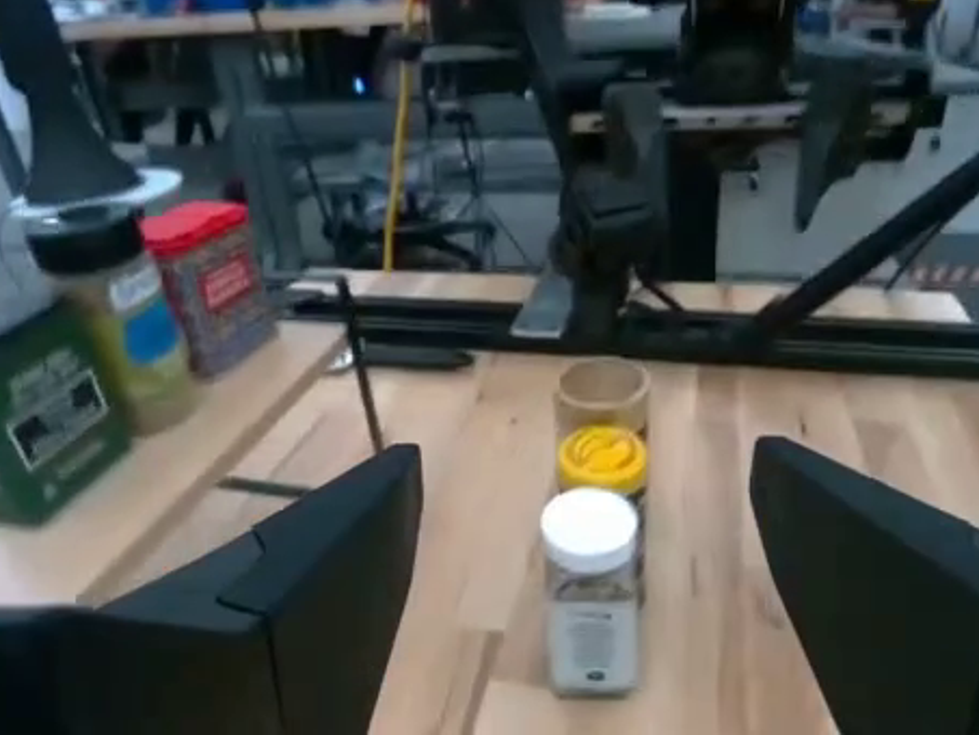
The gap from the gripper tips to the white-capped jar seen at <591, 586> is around 235 mm.
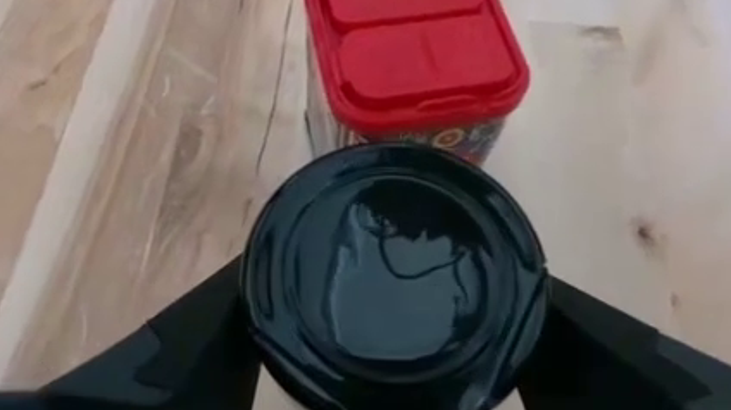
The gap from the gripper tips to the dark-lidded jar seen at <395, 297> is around 27 mm.
